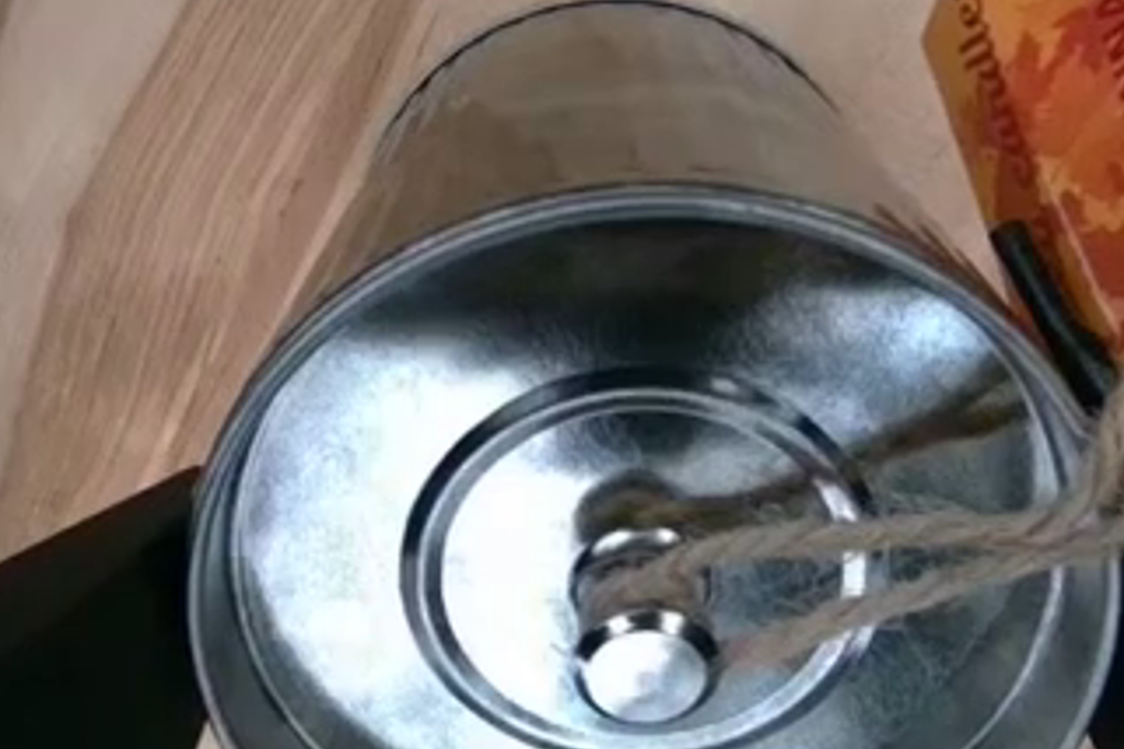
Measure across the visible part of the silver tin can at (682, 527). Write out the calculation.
Real span ≈ 7.1 cm
Edge pixels: (298, 316), (1077, 745)
Apparent span = √((1077 - 298)² + (745 - 316)²) = 889 px
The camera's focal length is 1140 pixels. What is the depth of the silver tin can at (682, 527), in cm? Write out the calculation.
Distance = focal length · real span / apparent span = 1140 · 7.1 / 889 = 9.1 cm
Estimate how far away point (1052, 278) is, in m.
0.093
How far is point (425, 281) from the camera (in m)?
0.084
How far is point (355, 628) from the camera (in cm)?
9.5
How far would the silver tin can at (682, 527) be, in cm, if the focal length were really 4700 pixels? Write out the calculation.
Distance = focal length · real span / apparent span = 4700 · 7.1 / 889 = 37.5 cm
